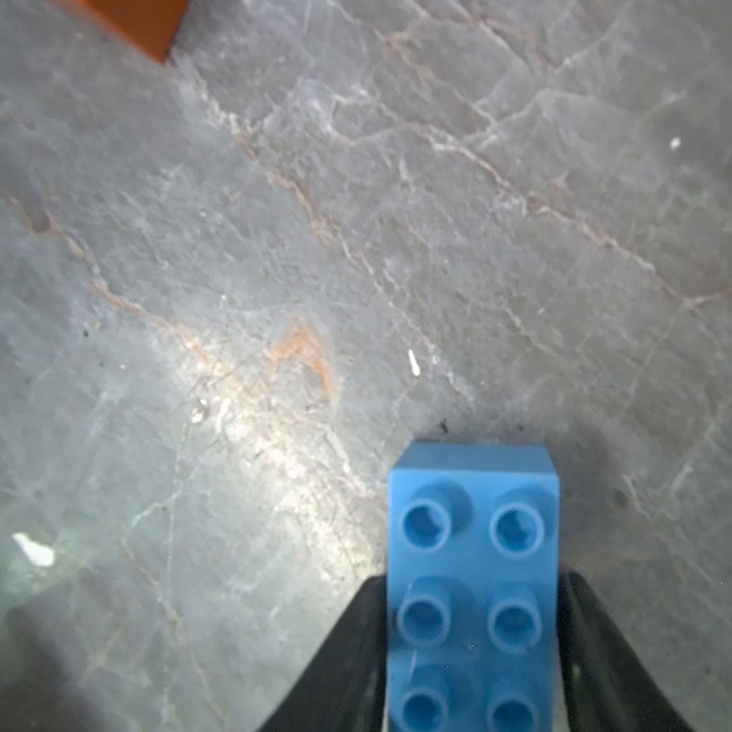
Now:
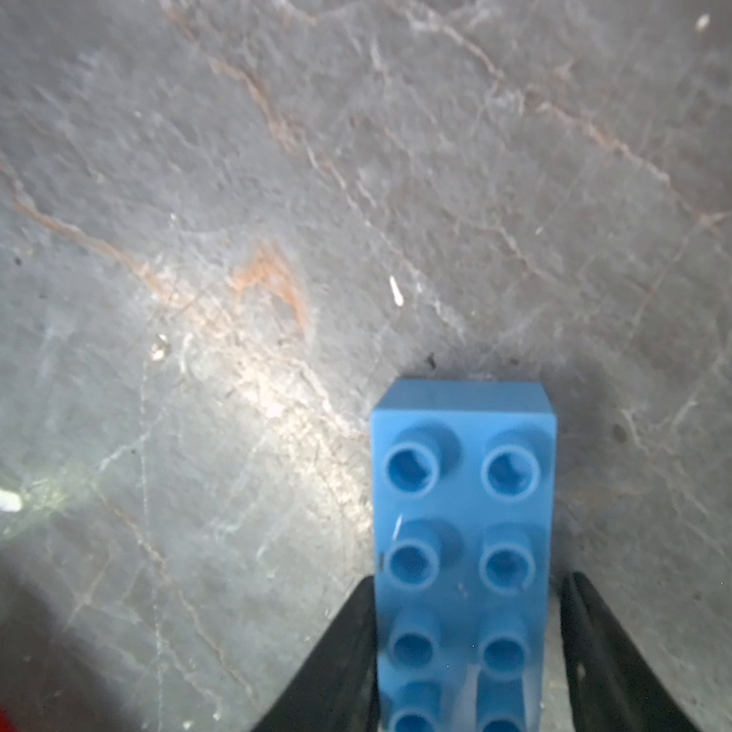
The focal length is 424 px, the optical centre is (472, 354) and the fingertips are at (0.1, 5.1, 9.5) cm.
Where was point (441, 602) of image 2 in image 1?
[451, 663]
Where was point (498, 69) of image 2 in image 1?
[504, 180]
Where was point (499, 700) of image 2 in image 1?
out of view
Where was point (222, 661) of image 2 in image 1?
[226, 730]
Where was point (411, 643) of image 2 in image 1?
[422, 705]
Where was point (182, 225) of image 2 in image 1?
[230, 304]
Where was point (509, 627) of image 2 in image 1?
[517, 689]
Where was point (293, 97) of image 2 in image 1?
[333, 201]
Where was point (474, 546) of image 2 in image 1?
[483, 604]
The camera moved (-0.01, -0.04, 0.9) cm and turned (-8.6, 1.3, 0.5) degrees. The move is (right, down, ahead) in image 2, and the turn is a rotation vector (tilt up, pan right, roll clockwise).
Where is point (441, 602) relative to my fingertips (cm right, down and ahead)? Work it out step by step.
Match in image 1: (451, 663)
Lens distortion: small
Corrected for the turn = (451, 663) rotated by (8.6, -1.3, -0.5) degrees = (446, 575)
Disparity in y = 575 - 602 = -27 px
Pixels from centre = 575 - 354 = 221 px
Depth = (focal length · move down - pixels from centre · move ahead) / disparity = (424 · (-0.04) - 221 · 0.9) / (-27) = (-16.96 - 198.9) / (-27) = -215.86 / (-27) = 8.0 cm
Right of the camera ≈ -0.6 cm
Down from the camera ≈ 4.4 cm
From the fingertips = (right, down, depth) - fingertips = (-0.6, 4.4, 8.0) - (0.1, 5.1, 9.5) = (-0.7, -0.7, -1.5) cm
Would the fingertips close on that exact spot? maybe
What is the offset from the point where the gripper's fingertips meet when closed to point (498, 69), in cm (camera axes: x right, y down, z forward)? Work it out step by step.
Match in image 1: (504, 180)
Lens distortion: small, but non-square pixels can throw off triangulation
Depth by eye ≈ 7.8 cm
Right of the camera ≈ 0.5 cm
Down from the camera ≈ -4.9 cm
From the fingertips = (right, down, depth) - fingertips = (0.5, -4.9, 7.8) - (0.1, 5.1, 9.5) = (0.4, -10.0, -1.7) cm
Would the fingertips close on that exact spot? no
